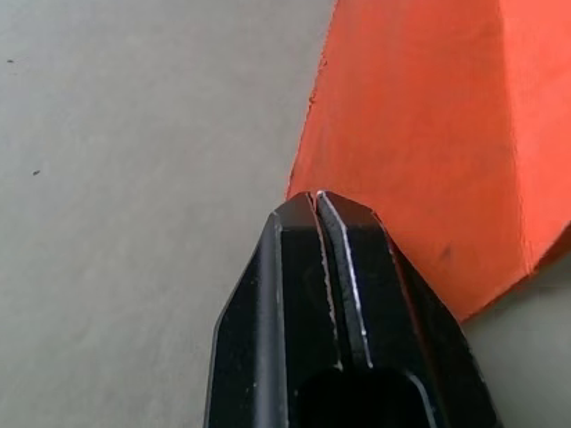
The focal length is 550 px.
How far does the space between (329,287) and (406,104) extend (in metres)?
0.063

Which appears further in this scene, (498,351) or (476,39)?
(476,39)

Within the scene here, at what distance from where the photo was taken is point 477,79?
121 mm

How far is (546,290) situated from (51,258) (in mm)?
88

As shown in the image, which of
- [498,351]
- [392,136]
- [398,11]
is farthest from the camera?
[398,11]

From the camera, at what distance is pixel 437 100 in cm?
11.9

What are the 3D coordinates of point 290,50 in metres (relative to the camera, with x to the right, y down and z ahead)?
(0.001, -0.040, 0.130)

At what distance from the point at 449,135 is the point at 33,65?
0.100 meters

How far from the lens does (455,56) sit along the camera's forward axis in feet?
0.411

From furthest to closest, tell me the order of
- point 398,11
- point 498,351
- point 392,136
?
point 398,11, point 392,136, point 498,351

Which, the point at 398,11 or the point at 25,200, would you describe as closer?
the point at 25,200

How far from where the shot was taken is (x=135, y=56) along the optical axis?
131 millimetres

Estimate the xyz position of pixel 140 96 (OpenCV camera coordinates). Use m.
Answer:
(-0.033, -0.027, 0.123)

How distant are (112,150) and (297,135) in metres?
0.039

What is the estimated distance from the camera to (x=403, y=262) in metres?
0.078

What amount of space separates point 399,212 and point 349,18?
5.8 cm

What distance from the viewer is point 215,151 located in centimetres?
11.4

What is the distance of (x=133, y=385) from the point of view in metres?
0.088

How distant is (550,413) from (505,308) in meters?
0.017

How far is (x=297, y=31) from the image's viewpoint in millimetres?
134

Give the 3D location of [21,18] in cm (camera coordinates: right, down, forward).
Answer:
(-7.0, -5.2, 14.0)

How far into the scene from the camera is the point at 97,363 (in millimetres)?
90

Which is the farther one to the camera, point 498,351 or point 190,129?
point 190,129
